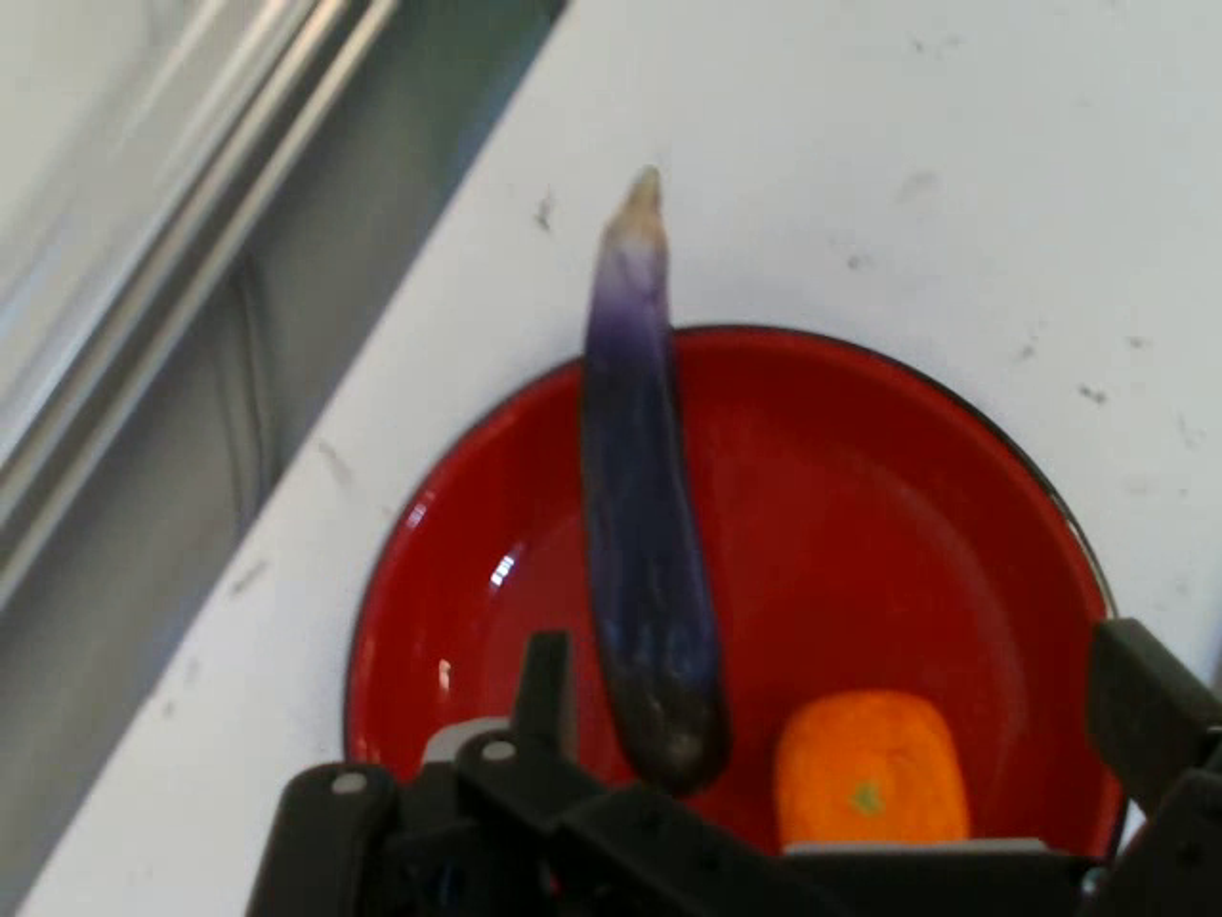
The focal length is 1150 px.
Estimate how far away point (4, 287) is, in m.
0.522
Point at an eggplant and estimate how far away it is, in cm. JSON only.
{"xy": [648, 518], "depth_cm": 35.6}
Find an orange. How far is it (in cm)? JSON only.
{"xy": [869, 770], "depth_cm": 32.8}
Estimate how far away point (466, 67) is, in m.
0.799
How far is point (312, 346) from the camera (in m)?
0.780
